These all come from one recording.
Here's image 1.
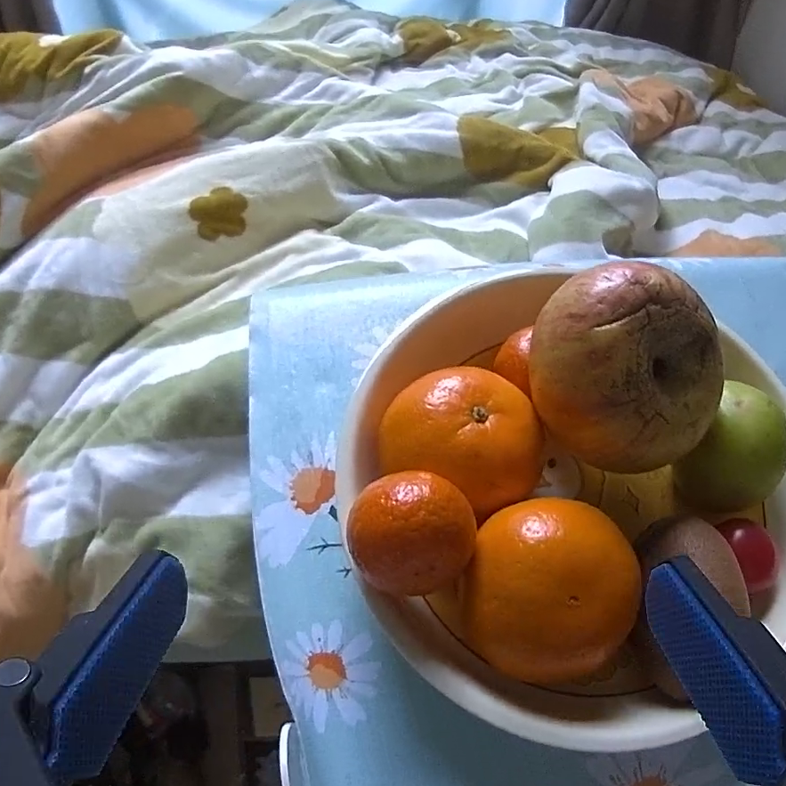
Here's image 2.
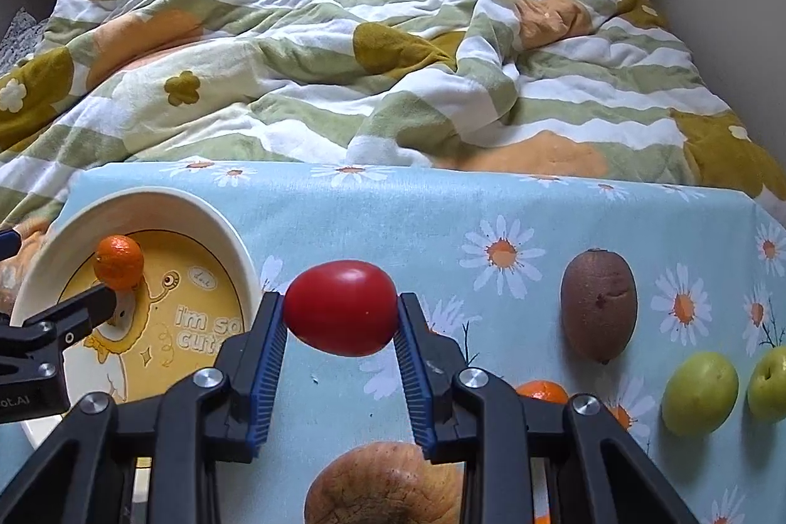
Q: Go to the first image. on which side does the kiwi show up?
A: right
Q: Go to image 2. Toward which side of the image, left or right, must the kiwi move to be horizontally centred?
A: left
